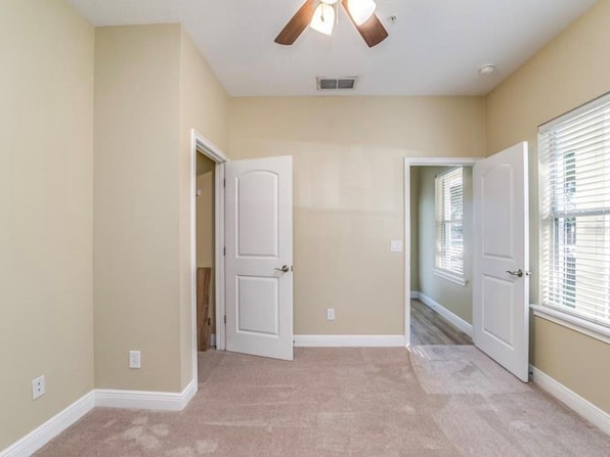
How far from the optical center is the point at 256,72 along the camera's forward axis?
2.80 metres

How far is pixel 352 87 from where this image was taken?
3.12 metres

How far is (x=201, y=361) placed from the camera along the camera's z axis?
9.53 ft

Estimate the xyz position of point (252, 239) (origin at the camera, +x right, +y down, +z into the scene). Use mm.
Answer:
(-537, 114, 3043)

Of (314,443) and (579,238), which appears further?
(579,238)

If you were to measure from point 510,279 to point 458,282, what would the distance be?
1.46 m

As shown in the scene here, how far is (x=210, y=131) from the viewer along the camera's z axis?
2.73 m

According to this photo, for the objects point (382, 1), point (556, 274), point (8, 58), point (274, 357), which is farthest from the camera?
point (274, 357)

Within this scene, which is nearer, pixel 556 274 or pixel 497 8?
pixel 497 8

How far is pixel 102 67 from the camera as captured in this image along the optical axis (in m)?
2.16

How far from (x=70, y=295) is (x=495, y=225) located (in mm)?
3505

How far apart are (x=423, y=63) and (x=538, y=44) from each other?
849 mm

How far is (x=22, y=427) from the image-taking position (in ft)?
5.40

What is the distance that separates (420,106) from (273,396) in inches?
126

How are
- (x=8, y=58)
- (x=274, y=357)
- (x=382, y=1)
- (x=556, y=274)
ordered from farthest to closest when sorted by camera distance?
(x=274, y=357) > (x=556, y=274) > (x=382, y=1) > (x=8, y=58)

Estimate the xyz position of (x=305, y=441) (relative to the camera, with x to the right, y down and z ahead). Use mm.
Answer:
(2, 1283, 1814)

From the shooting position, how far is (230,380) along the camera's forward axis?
8.31ft

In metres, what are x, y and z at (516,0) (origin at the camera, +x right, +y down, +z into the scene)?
(1.36, -1.47, 1.95)

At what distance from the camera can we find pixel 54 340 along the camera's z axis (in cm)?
184

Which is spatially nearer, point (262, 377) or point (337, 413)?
point (337, 413)

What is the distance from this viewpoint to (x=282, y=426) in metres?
1.94

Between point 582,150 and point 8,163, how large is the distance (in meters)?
3.63

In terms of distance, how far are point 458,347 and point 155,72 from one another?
382 centimetres
